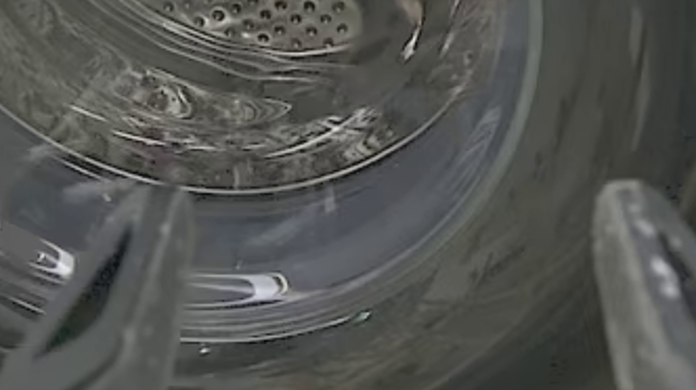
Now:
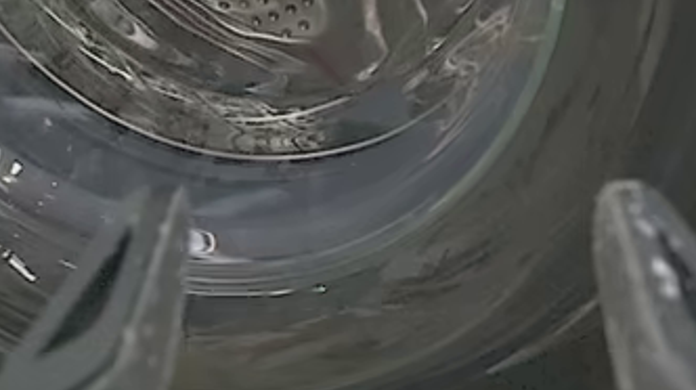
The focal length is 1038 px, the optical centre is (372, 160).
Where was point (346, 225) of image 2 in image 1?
[417, 219]
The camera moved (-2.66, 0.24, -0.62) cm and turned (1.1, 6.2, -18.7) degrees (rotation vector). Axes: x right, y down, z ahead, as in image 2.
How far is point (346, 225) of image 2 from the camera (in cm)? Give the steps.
Same point in image 1: (417, 219)
Lens distortion: small
With the camera's turn undone = (417, 219) rotated by (-1.1, -6.2, 18.7) degrees = (282, 232)
Parallax in x = 282 - 346 = -64 px
Pixels from centre = 282 - 372 = -90 px
Depth = (focal length * move right - pixels from centre * move ahead) / parallax = (1038 * (-2.66) - (-90) * (-0.62)) / (-64) = (-2761.08 - 55.8) / (-64) = -2816.88 / (-64) = 44.0 cm
